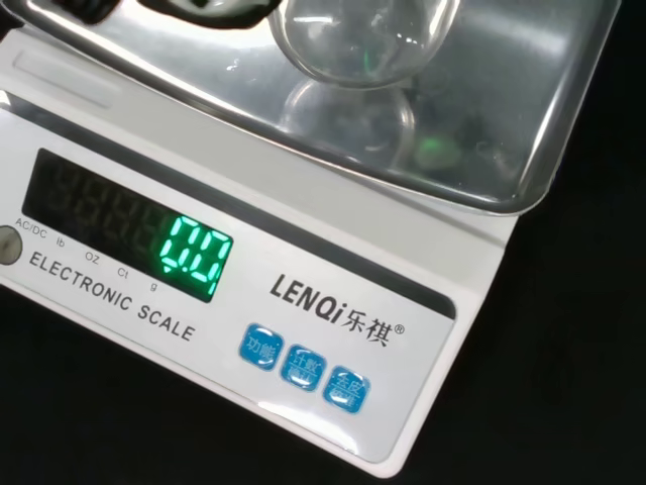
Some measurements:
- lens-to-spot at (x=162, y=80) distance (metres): 0.19
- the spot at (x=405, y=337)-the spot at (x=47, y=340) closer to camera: spot at (x=405, y=337)
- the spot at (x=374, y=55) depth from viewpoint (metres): 0.20
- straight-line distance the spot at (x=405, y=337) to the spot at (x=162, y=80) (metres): 0.11
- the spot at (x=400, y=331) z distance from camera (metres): 0.20
